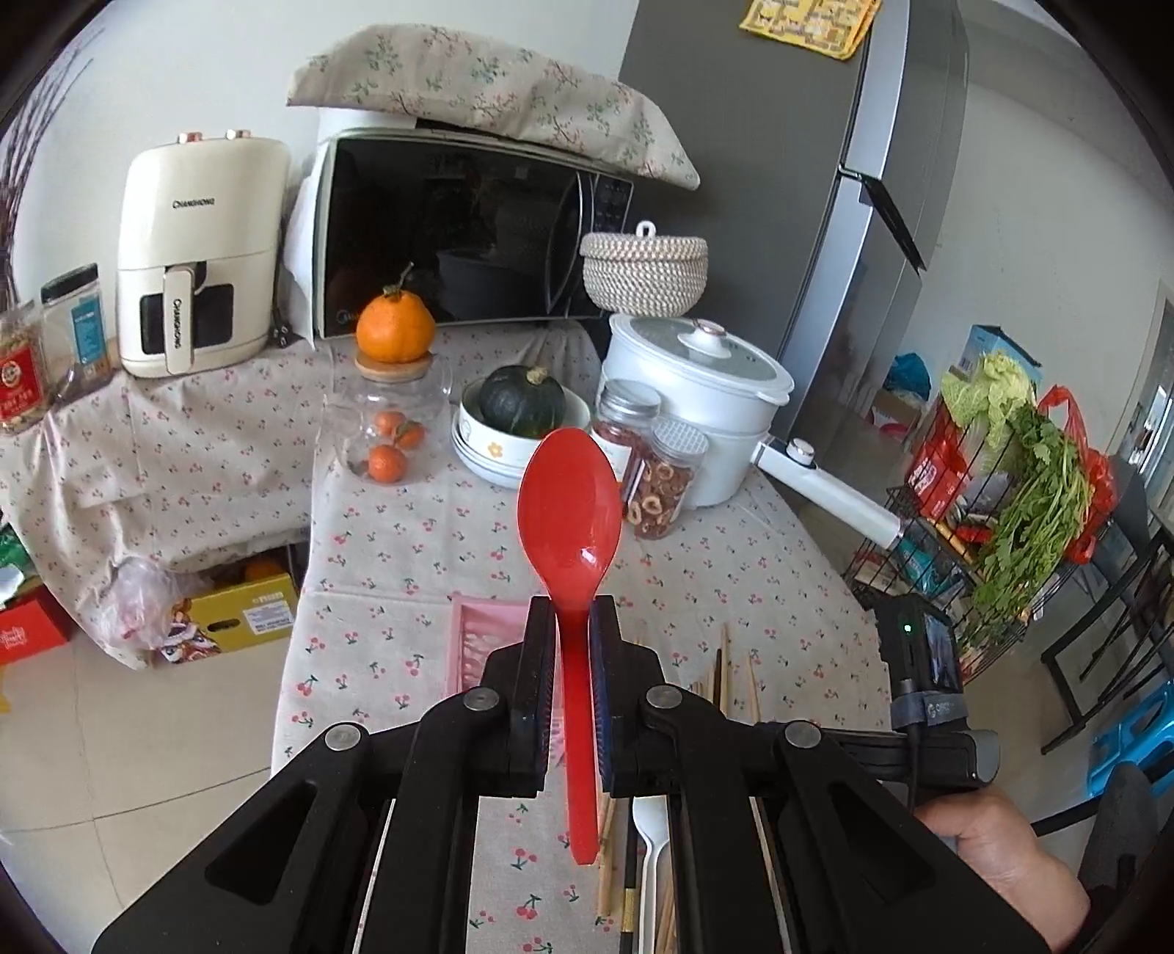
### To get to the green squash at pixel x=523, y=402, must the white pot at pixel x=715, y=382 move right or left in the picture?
left

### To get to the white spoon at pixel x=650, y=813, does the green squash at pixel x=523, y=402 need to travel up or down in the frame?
down

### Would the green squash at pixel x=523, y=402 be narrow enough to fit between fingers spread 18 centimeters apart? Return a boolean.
true

